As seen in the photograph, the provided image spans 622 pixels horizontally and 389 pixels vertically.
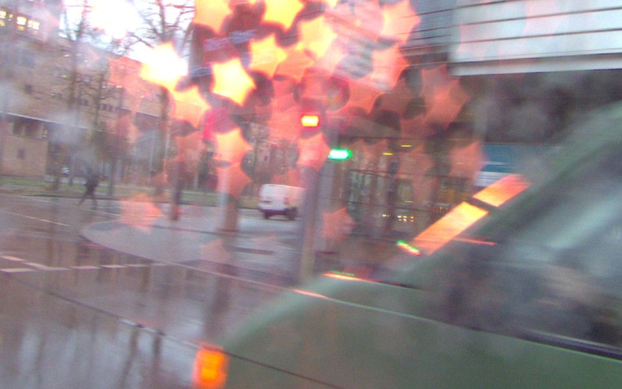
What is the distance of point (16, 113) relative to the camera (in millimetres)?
60689

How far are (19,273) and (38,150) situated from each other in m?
60.3

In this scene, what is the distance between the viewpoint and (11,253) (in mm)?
10635

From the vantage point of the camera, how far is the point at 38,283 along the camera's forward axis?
821 cm

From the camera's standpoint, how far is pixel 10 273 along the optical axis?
869 centimetres

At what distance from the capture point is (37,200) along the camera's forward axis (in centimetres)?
2520

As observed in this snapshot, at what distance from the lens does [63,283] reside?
27.6 ft

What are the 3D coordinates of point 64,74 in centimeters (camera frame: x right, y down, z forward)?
(-2035, -950, 4800)

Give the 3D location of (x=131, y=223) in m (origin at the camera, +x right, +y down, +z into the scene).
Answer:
(-6.20, 0.96, 20.05)

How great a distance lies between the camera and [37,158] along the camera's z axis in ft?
207

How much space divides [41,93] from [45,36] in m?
37.5

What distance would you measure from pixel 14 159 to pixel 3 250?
56.5 m

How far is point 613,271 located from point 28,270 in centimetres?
944

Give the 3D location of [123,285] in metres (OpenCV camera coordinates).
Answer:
(-2.93, 1.36, 9.06)

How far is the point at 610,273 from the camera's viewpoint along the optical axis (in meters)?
1.23

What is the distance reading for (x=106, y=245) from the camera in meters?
14.4

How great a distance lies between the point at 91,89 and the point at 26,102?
16.8m
